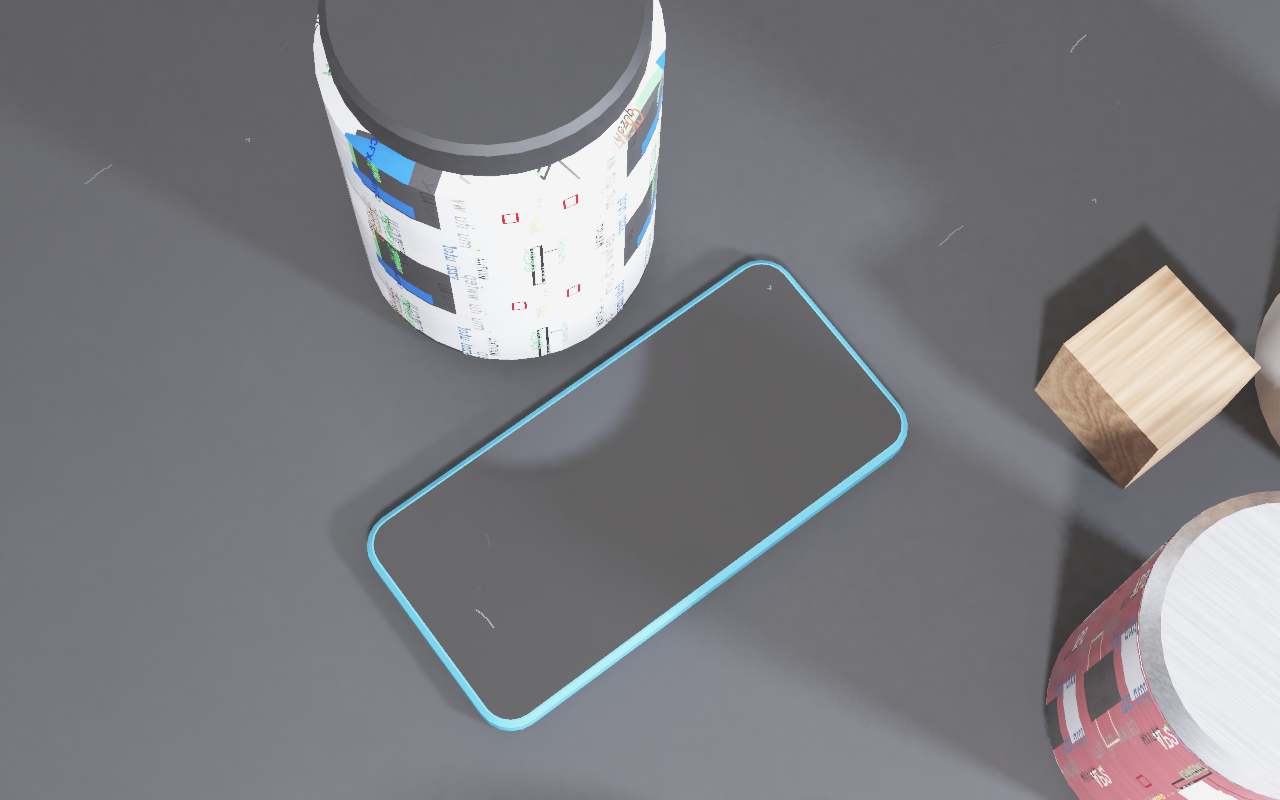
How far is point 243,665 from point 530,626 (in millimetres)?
82

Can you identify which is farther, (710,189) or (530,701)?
(710,189)

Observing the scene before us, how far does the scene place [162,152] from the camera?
61.4 cm

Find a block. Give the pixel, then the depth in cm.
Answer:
(1145, 376), 55.4 cm

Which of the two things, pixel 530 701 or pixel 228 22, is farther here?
pixel 228 22

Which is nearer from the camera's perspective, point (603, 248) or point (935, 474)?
point (603, 248)

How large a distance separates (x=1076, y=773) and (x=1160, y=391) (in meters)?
0.108

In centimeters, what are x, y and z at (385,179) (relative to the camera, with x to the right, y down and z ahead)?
(-6.3, -5.4, 48.8)

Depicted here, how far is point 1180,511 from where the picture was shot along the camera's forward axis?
0.582 meters

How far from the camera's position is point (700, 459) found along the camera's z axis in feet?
1.890

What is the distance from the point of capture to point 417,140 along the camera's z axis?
0.466 m

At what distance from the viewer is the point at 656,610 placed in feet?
1.841

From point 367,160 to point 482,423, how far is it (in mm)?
122

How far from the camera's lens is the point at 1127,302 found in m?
0.561

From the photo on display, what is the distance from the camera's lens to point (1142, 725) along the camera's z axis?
0.472 metres

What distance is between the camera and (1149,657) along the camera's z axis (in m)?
0.459

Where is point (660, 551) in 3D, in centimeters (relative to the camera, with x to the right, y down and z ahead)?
(0.6, 4.3, 56.7)

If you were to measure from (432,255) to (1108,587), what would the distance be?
21.8cm
